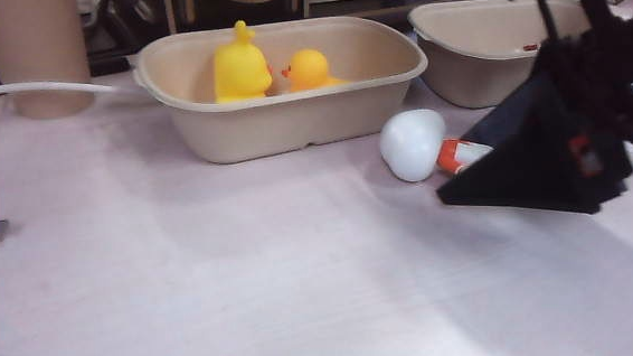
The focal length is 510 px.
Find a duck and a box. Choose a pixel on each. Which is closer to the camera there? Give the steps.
Duck: at (244, 72), depth ≈ 33.7 cm
Box: at (368, 54), depth ≈ 39.1 cm
Compare the depths: 33.7 < 39.1
Answer: duck
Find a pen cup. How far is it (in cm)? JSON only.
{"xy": [37, 44], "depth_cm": 31.7}
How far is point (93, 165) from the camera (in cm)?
31.7
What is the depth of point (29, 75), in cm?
33.0
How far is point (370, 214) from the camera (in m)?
0.298
